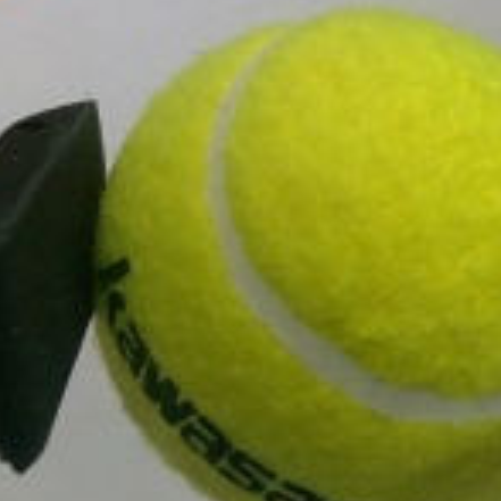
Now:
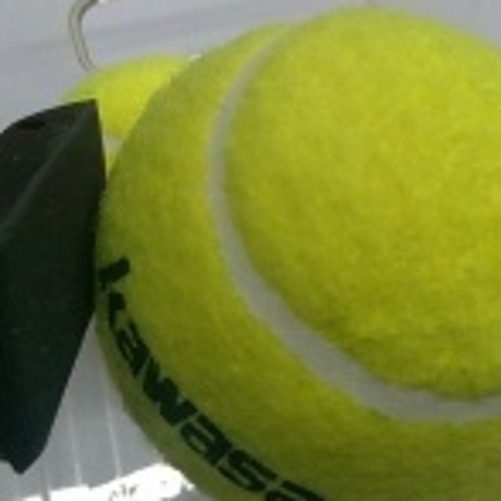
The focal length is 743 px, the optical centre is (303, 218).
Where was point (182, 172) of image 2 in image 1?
moved
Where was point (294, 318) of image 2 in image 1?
moved
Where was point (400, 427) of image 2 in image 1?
moved
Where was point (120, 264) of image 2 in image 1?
on the gripper
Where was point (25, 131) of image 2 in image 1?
on the gripper
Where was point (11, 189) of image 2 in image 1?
on the gripper
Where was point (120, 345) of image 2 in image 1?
on the gripper
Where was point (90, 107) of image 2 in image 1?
on the gripper
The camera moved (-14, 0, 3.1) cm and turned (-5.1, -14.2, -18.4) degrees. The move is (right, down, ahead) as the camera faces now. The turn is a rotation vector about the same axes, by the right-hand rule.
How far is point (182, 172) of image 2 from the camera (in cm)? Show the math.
Match in image 1: it moved, so can't triangulate
Depth ≈ 8.6 cm
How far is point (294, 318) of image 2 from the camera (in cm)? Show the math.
Match in image 1: it moved, so can't triangulate
Depth ≈ 7.8 cm
